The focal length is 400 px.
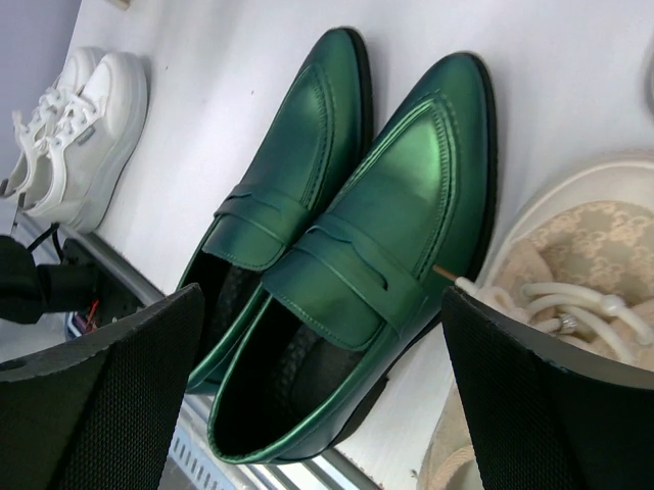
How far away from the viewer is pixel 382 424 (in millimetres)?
297

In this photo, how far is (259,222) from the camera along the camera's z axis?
0.878 ft

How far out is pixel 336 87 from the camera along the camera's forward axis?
283mm

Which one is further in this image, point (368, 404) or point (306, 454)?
point (368, 404)

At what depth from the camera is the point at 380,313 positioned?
22.6 centimetres

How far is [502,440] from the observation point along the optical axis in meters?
0.096

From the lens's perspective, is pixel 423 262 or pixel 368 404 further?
pixel 368 404

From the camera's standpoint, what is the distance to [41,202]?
1.579ft

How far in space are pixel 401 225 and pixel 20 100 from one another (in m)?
0.714

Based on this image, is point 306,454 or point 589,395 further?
point 306,454

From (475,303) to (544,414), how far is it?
0.046m

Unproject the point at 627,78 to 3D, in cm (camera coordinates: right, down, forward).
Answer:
(17.2, -9.6, 22.7)

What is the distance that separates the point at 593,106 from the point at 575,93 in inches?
0.52

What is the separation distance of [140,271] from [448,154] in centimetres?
39.8

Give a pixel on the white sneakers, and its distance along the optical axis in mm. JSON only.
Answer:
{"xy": [77, 128], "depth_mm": 476}

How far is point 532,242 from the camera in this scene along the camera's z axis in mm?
206

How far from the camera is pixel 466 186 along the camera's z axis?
0.777 feet

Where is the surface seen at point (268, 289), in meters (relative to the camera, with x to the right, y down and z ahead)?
(-0.035, 0.026, 0.236)
